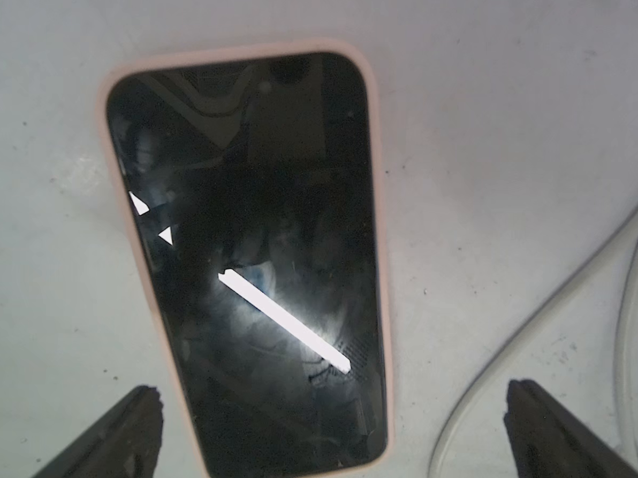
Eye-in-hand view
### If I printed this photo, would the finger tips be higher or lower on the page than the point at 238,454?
Higher.

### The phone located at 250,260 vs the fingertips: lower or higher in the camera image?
Higher.

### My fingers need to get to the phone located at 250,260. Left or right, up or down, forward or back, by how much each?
2.1 centimeters left, 1.7 centimeters up, 3.3 centimeters forward.

